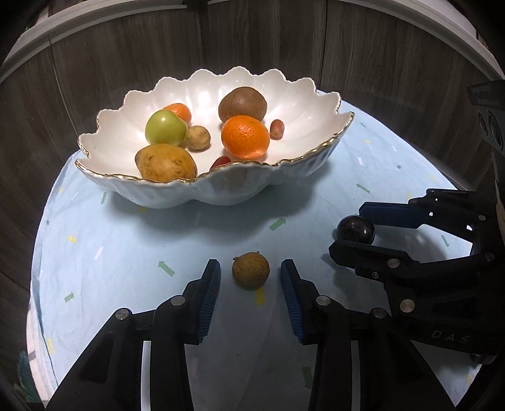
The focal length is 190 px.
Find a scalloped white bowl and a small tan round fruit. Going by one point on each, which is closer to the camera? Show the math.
Scalloped white bowl: pixel (314, 124), depth ≈ 19.1 cm
Small tan round fruit: pixel (249, 268), depth ≈ 10.9 cm
Comparison: 10.9 < 19.1
Closer: small tan round fruit
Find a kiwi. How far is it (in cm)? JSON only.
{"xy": [244, 100], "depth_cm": 19.0}
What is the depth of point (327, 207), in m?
0.16
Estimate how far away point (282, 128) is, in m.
0.21
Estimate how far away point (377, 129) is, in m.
0.25
